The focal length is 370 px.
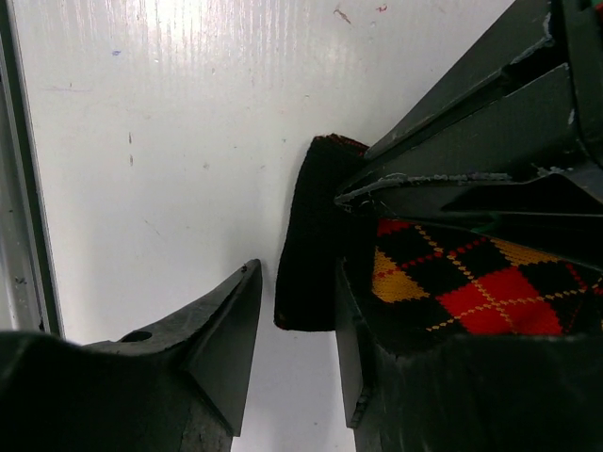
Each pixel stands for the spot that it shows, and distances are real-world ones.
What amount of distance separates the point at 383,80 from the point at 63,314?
15.8 centimetres

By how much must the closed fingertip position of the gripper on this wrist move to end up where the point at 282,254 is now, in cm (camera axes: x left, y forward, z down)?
(0.6, 0.4, -0.6)

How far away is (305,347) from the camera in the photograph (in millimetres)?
168

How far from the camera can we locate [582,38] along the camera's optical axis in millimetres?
67

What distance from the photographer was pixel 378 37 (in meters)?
0.132

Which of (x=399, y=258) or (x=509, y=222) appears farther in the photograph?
(x=399, y=258)

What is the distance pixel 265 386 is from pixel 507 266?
0.124 m

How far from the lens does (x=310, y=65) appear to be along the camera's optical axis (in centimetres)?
13.3

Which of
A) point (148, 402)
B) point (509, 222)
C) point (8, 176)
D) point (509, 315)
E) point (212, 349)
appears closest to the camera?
point (148, 402)

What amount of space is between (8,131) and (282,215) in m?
0.102

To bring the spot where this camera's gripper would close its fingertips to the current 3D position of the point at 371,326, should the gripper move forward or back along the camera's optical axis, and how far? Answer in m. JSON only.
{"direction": "back", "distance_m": 0.066}

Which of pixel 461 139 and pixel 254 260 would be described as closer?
pixel 461 139

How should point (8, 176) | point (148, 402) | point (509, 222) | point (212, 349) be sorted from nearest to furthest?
1. point (148, 402)
2. point (212, 349)
3. point (509, 222)
4. point (8, 176)

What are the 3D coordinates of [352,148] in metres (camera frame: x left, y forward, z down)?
(-0.016, 0.139, -0.029)

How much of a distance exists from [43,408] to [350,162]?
116 mm

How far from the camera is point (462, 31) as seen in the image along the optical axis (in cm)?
13.4

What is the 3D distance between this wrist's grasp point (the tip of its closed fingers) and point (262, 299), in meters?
0.022

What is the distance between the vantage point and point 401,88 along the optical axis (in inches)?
5.45

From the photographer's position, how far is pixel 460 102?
0.292 ft

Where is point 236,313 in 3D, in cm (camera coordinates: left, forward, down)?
(2.1, 10.5, 2.5)

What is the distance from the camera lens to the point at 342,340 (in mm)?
112

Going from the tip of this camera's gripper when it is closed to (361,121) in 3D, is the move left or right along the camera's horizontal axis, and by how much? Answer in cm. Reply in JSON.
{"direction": "right", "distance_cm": 2.5}

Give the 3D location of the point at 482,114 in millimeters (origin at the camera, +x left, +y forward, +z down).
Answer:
(-38, 81, -24)

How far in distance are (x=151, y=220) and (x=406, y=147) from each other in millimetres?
99

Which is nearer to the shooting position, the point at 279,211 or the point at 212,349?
the point at 212,349

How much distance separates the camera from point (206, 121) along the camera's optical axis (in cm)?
13.4

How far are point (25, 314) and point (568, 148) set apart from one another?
18.8 cm
